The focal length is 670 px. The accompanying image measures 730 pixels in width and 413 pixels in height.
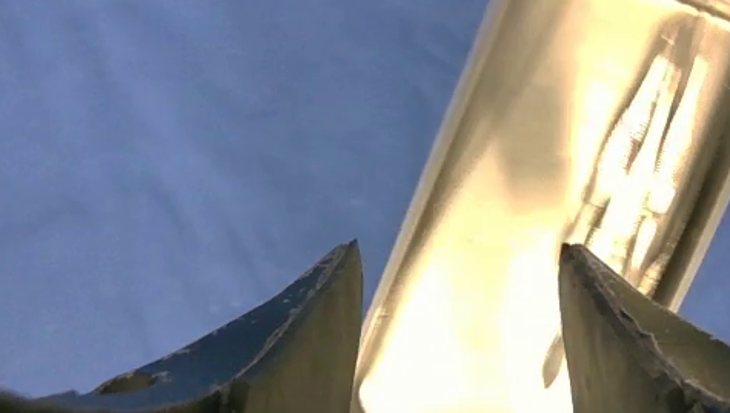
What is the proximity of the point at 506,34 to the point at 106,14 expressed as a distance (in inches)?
5.38

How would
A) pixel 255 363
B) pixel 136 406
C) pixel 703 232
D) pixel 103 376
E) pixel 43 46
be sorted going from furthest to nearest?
pixel 103 376 → pixel 43 46 → pixel 703 232 → pixel 255 363 → pixel 136 406

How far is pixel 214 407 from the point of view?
0.066 metres

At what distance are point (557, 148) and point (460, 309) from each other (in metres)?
0.067

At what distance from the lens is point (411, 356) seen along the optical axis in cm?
24.4

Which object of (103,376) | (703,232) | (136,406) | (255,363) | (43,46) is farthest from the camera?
(103,376)

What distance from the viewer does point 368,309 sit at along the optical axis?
24.4 cm

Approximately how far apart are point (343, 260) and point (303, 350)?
0.127 feet

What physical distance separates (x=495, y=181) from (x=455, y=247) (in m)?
0.028

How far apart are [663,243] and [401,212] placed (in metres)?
0.091

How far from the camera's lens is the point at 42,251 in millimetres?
261

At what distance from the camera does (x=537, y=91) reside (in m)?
0.218

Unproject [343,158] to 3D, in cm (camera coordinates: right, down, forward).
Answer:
(-0.7, -1.7, 23.4)

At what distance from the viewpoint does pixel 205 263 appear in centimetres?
25.0

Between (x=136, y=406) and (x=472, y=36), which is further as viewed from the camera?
(x=472, y=36)

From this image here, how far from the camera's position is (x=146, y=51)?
9.43 inches

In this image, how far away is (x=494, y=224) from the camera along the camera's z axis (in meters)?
0.230

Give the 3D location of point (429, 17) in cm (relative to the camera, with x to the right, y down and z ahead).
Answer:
(2.2, -6.3, 21.9)

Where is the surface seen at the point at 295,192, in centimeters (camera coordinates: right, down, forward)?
(-2.3, -0.5, 24.0)

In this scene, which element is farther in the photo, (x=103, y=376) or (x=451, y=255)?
(x=103, y=376)

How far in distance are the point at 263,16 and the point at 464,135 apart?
0.079m

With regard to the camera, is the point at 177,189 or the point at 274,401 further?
the point at 177,189

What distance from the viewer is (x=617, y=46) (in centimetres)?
20.9
